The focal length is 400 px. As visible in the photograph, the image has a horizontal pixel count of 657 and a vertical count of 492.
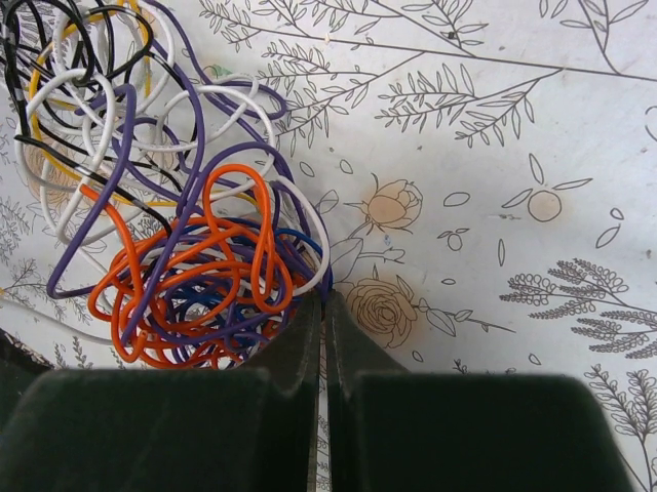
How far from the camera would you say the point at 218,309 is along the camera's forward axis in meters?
0.13

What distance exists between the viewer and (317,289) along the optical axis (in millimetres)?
141

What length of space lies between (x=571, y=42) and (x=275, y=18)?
9.7 cm

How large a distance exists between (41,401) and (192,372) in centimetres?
1.2

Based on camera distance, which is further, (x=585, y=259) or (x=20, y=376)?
(x=20, y=376)

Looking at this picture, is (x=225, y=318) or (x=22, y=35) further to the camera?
(x=22, y=35)

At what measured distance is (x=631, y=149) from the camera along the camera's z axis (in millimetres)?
109

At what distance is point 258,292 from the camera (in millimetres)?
118

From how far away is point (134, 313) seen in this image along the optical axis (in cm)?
11.1

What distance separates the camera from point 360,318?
150 millimetres

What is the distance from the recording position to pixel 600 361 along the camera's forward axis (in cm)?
12.0

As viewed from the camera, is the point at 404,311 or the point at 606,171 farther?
the point at 404,311

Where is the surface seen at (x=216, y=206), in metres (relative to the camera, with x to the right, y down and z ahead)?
(-0.046, -0.018, 0.166)

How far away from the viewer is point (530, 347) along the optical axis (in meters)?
0.13

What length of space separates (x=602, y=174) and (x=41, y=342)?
286 millimetres

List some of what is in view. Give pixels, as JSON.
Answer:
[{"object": "purple cable", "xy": [327, 279]}]

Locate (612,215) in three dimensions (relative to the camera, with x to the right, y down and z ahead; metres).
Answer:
(0.081, -0.010, 0.114)

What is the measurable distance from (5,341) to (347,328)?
262 millimetres
